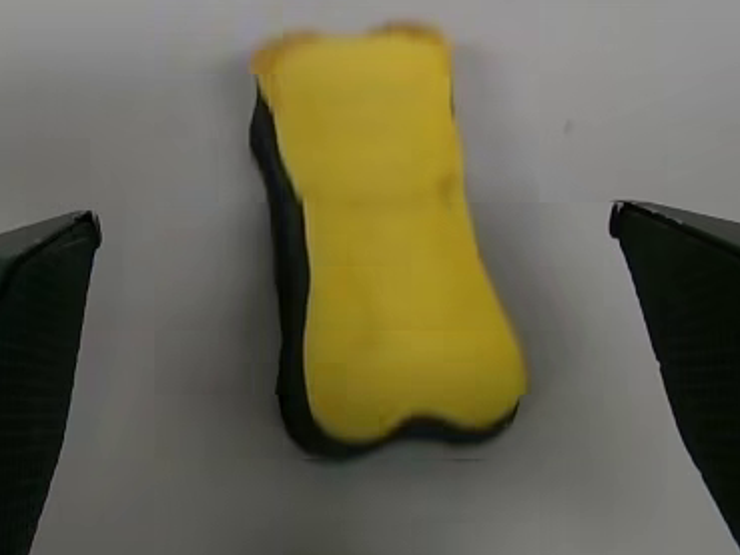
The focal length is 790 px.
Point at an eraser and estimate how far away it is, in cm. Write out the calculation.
Position in the image: (386, 235)
Edges: (358, 35), (409, 436)
Span in the image = √((409 − 358)² + (436 − 35)²) = 404 px
Physical span ≈ 7.5 cm
Depth = focal length × physical span ÷ span in the image = 790 × 7.5 ÷ 404 = 14.7 cm
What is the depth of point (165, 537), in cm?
12.0
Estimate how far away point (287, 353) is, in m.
0.137
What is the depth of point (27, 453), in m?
0.077
